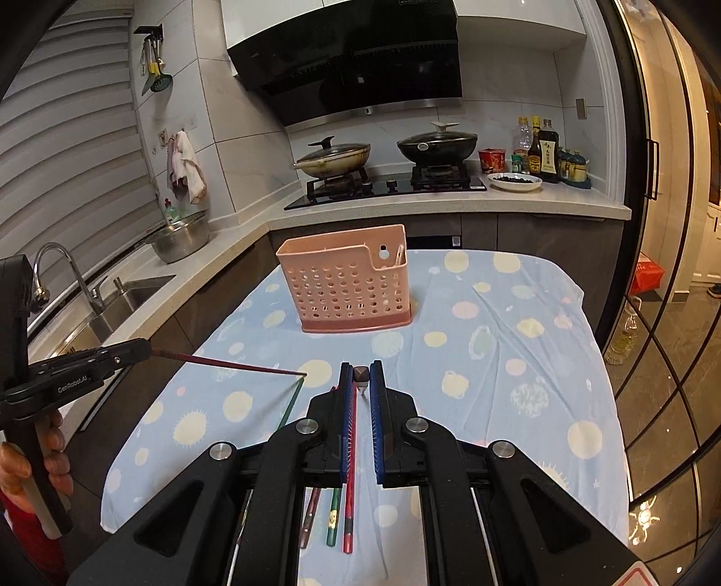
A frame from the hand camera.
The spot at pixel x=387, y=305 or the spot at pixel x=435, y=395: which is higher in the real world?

the spot at pixel x=387, y=305

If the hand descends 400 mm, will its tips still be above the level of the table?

no

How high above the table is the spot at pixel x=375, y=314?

26 mm

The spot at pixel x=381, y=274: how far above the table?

94 mm

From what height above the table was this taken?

284 mm

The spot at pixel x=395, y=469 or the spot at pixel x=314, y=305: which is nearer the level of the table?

the spot at pixel x=314, y=305

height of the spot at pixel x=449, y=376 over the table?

0 mm

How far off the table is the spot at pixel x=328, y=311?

39 mm

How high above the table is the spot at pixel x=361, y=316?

24 mm

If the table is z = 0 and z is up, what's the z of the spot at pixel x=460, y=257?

16 mm

